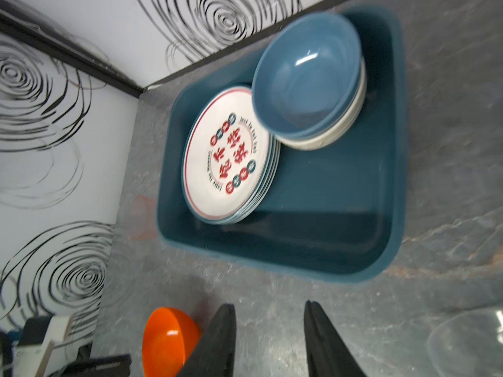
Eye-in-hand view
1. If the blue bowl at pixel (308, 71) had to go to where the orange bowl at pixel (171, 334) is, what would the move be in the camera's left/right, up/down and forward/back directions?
left by 0.207 m; down by 0.354 m; forward by 0.117 m
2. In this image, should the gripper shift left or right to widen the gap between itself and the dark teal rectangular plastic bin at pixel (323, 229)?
left
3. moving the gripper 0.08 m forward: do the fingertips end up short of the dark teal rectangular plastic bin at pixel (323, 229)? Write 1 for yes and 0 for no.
1
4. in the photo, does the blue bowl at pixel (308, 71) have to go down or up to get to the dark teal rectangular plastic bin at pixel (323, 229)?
down
